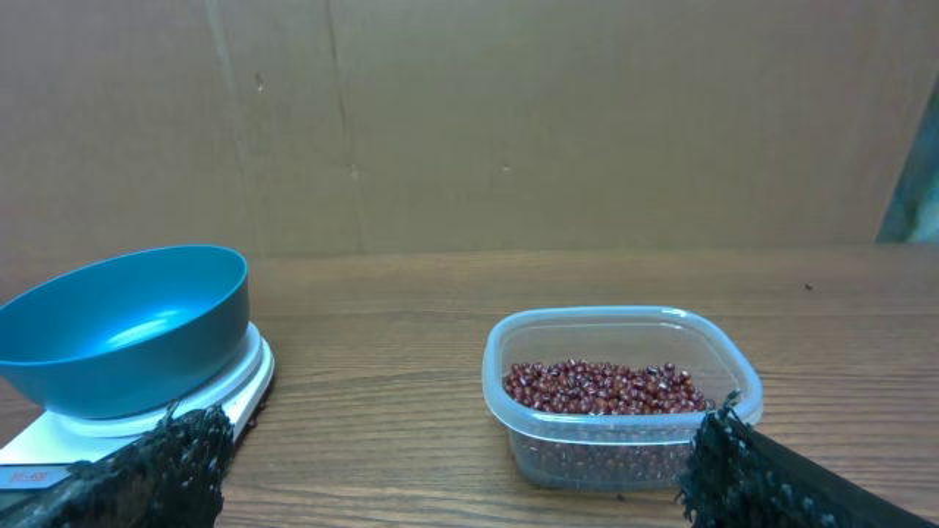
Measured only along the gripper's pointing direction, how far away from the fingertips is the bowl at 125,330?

Around 10.4 in to go.

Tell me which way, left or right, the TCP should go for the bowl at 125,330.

Confirmed: left.

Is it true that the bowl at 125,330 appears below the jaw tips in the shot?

No.

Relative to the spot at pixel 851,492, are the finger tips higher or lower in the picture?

The finger tips are higher in the picture.

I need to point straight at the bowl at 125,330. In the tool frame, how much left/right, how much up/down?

The gripper should go 11.4 in left and 5.8 in down.

